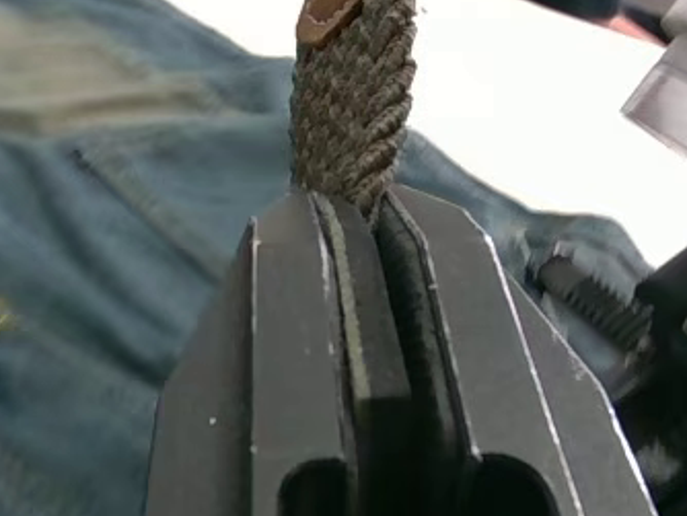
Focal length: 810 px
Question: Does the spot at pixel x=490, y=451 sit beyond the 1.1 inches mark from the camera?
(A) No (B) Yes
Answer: (B) Yes

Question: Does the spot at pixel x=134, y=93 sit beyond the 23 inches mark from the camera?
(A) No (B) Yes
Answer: (A) No

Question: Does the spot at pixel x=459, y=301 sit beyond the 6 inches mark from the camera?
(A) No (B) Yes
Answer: (A) No

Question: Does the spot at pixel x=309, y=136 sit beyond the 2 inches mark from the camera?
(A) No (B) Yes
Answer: (B) Yes

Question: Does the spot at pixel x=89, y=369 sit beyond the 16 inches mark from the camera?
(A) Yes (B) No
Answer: (B) No

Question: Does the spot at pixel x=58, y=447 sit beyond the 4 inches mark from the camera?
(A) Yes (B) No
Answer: (A) Yes

